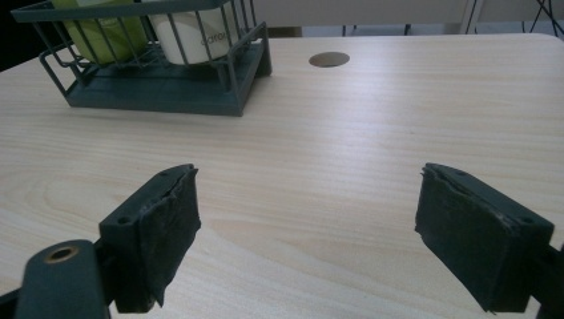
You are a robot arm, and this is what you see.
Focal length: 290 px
Operator: What's the depth of the surface at [305, 274] in this frame?
Options: 149 mm | 71 mm
Robot: 149 mm
Operator: Compare the surface at [406, 177] with the surface at [444, 93]: which one is closer to the camera?
Options: the surface at [444, 93] | the surface at [406, 177]
Robot: the surface at [406, 177]
Operator: What's the 3D distance the surface at [119, 182] to the surface at [249, 81]?
Options: 323 mm | 473 mm | 151 mm | 221 mm
Robot: 151 mm
Operator: So which is further, the surface at [17, 225] or the surface at [249, 81]?
Options: the surface at [17, 225] | the surface at [249, 81]
Robot: the surface at [249, 81]
Operator: How far does the camera sit from the surface at [353, 122]?
Options: 124 mm | 246 mm
Robot: 246 mm
